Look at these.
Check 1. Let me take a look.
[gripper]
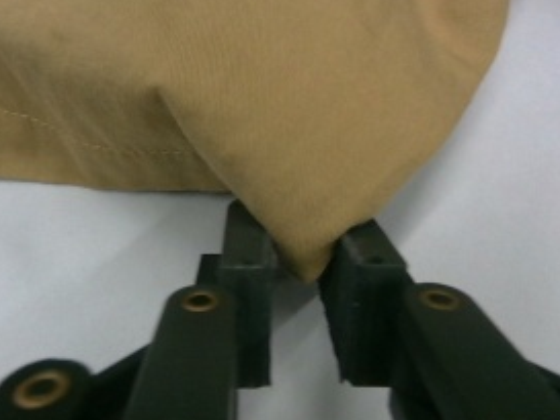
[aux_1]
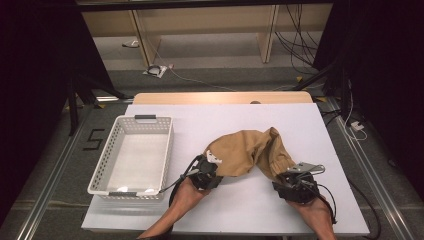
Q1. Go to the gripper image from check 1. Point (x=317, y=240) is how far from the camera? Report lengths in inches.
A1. 3.3 inches

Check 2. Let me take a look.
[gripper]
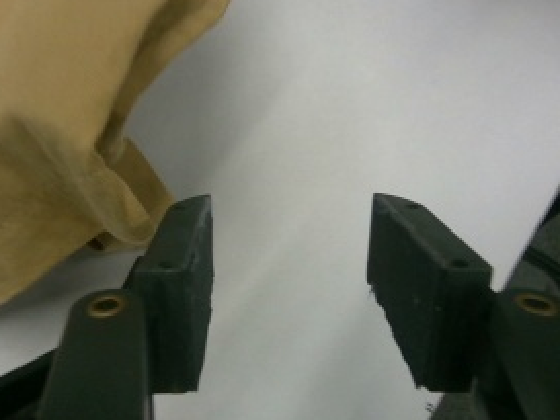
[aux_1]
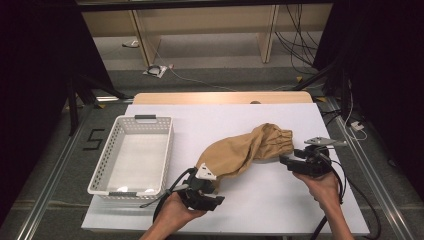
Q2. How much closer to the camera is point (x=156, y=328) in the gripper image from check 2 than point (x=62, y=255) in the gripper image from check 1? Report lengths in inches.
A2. 1.5 inches

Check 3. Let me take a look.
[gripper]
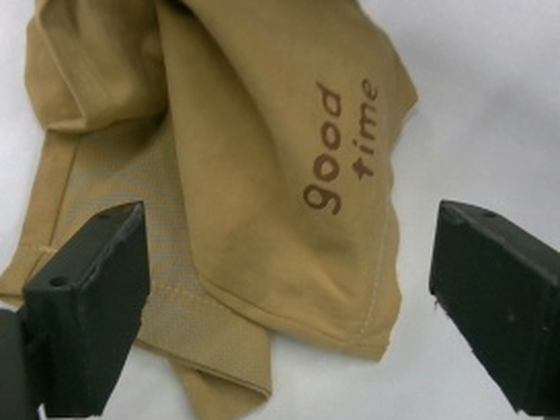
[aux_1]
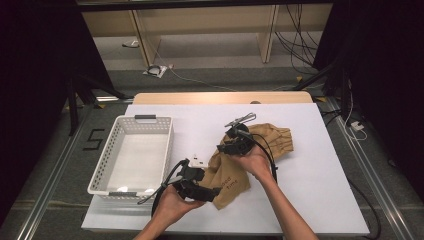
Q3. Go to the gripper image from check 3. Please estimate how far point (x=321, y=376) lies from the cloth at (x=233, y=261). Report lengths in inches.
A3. 2.1 inches

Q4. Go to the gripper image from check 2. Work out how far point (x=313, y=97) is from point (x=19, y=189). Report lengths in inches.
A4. 5.0 inches

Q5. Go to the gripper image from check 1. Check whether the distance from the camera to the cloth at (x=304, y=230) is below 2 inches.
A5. No

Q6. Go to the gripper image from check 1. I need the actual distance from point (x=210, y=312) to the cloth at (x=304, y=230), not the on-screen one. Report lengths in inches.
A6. 1.0 inches

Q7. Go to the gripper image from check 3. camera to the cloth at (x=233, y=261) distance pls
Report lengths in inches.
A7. 6.3 inches

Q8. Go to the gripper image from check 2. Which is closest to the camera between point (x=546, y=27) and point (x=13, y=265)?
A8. Point (x=13, y=265)

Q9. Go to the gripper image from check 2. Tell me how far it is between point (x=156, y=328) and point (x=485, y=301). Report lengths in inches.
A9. 2.1 inches

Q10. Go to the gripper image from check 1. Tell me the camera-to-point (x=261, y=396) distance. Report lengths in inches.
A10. 4.3 inches

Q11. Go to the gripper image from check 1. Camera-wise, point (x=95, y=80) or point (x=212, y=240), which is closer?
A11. Point (x=95, y=80)

